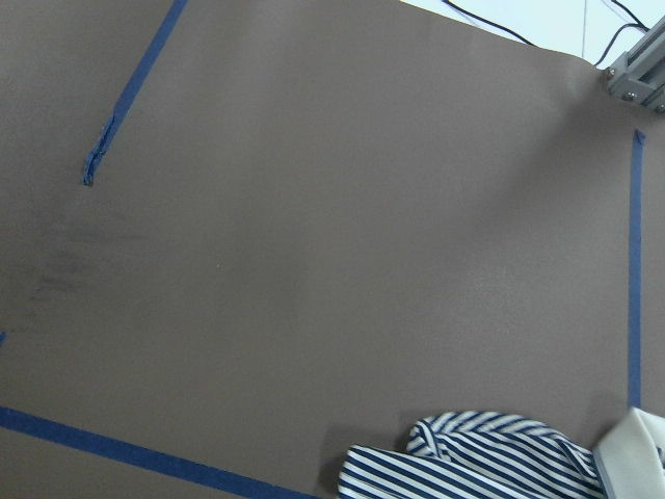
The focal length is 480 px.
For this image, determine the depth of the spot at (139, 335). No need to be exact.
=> 29 centimeters
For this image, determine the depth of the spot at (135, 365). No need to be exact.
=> 28 centimeters
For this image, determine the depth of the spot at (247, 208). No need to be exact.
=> 33 centimeters
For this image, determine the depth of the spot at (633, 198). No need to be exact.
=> 39 centimeters
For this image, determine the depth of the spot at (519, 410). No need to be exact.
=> 31 centimeters
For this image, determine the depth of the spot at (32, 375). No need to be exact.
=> 27 centimeters
